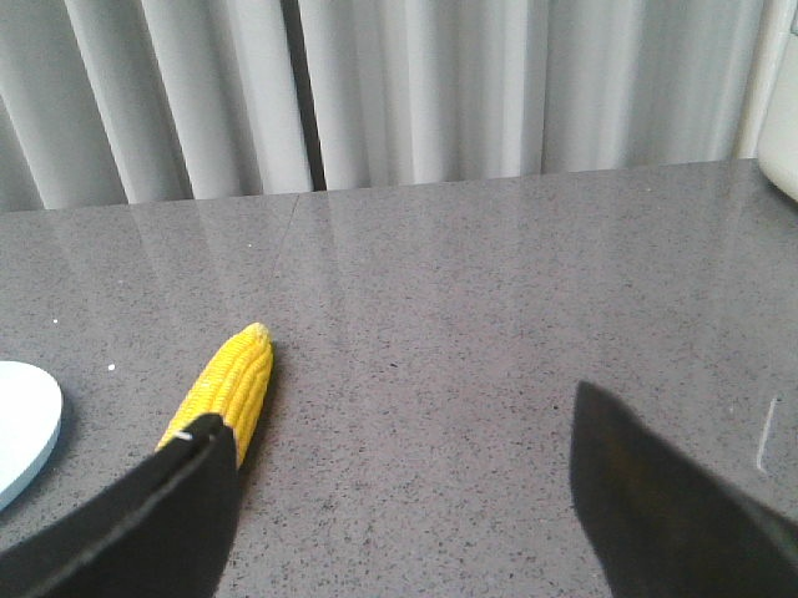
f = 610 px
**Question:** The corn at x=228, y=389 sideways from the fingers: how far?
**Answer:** left 11.3 cm

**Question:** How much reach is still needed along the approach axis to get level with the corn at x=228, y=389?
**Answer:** 25.3 cm

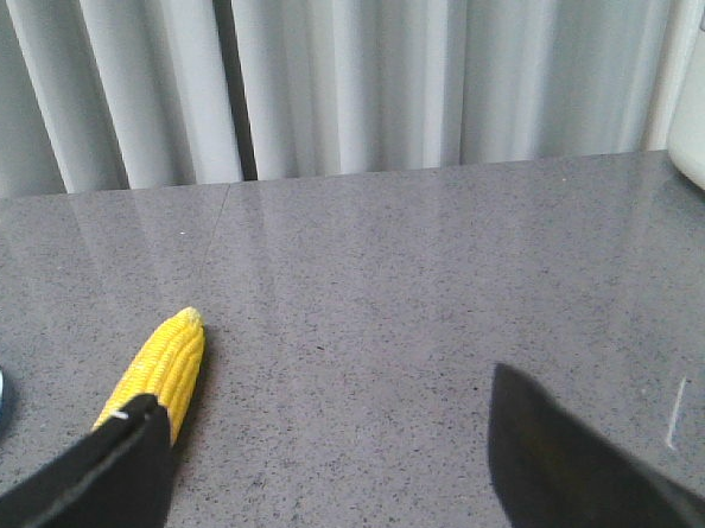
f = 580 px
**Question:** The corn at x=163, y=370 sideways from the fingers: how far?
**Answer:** left 11.3 cm

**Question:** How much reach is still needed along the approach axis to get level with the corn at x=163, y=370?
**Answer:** 25.2 cm

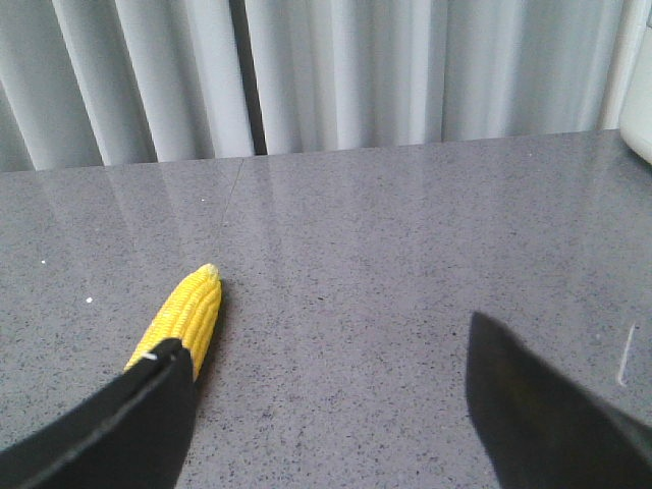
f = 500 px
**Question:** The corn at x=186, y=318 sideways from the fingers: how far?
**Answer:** left 11.3 cm

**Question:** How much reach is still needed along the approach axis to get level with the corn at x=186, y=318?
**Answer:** 25.2 cm

